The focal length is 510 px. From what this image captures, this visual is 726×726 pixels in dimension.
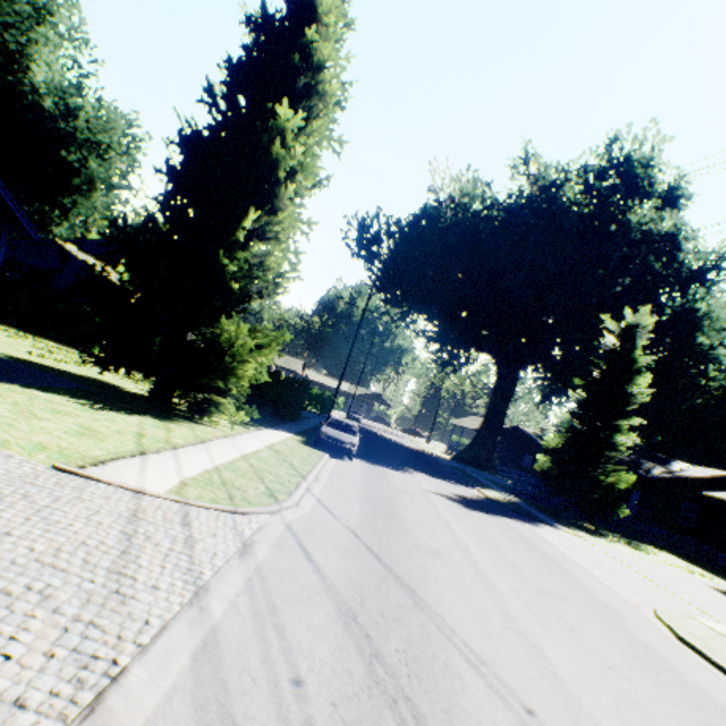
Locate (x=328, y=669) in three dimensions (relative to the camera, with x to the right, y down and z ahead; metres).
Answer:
(-0.34, 2.97, 4.64)

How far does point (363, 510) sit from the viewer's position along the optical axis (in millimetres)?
12865

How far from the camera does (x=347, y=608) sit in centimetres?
624

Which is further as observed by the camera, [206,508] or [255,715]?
[206,508]

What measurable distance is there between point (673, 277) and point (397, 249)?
33.7 metres

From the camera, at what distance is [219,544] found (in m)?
6.88

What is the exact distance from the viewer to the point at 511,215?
172 feet

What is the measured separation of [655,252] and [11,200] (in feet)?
195

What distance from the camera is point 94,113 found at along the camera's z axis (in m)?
28.7

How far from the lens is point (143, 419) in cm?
1513

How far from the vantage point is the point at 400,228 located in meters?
57.7

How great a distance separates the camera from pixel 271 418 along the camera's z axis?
31.1 metres

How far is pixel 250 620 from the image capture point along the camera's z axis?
507 cm

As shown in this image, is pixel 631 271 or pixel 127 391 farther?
pixel 631 271

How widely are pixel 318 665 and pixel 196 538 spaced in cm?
291

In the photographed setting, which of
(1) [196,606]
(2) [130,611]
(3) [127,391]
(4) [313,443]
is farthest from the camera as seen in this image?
(4) [313,443]

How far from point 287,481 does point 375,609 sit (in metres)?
6.49

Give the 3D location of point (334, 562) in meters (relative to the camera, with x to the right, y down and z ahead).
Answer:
(-0.46, 3.22, 7.88)

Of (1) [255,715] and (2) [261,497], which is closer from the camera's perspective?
(1) [255,715]

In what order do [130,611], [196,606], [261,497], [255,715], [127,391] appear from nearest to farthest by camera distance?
[255,715] → [130,611] → [196,606] → [261,497] → [127,391]

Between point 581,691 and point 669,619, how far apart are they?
24.5ft

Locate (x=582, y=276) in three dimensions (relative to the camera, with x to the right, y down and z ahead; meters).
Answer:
(19.55, -7.53, 46.31)

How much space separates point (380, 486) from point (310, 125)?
1452cm
